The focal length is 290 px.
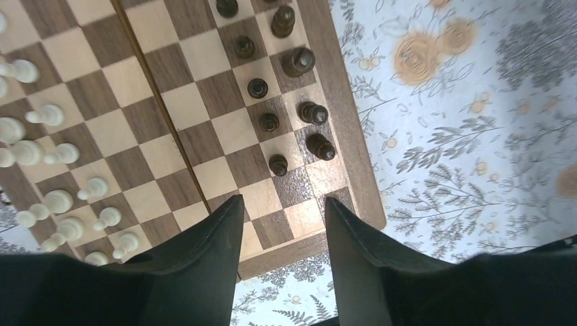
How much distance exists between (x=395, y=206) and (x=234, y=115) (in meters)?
0.180

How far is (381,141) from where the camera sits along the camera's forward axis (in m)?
0.275

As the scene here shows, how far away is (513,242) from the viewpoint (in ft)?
1.035

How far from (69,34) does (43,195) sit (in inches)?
5.03

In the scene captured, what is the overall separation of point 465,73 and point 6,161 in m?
0.371

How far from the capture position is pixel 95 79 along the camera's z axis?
0.709ft

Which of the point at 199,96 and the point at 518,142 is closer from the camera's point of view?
the point at 199,96

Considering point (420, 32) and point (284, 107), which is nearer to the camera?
point (284, 107)

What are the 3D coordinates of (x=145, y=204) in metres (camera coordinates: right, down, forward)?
(-0.120, 0.032, 0.242)

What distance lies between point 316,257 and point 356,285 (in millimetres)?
224

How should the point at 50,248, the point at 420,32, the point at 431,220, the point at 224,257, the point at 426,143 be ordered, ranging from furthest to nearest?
1. the point at 431,220
2. the point at 426,143
3. the point at 420,32
4. the point at 50,248
5. the point at 224,257

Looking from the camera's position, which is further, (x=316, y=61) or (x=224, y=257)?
(x=316, y=61)

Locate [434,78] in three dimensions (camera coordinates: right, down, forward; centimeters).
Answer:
(13.2, -8.0, 26.5)

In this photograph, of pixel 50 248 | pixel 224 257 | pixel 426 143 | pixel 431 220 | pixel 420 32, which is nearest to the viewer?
pixel 224 257

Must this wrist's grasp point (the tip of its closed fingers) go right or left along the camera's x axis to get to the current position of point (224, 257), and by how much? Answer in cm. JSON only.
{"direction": "left", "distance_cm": 2.1}

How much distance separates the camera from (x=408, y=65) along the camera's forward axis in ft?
0.855

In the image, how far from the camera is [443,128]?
0.277 m

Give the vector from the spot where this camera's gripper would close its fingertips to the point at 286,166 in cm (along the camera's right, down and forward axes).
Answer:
(-0.1, -1.8, 7.7)

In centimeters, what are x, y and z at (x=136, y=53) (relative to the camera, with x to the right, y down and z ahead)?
(-11.4, -8.3, 21.5)

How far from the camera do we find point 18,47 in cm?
20.6

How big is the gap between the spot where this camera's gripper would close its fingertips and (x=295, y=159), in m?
0.099

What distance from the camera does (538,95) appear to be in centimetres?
27.8

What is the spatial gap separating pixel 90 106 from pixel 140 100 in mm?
38

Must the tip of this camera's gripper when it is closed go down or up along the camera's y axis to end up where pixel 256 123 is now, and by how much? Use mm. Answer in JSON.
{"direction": "up", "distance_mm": 53}

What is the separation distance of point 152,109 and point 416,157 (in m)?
0.238

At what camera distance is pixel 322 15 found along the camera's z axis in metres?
0.222

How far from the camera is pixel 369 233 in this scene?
9.4 cm
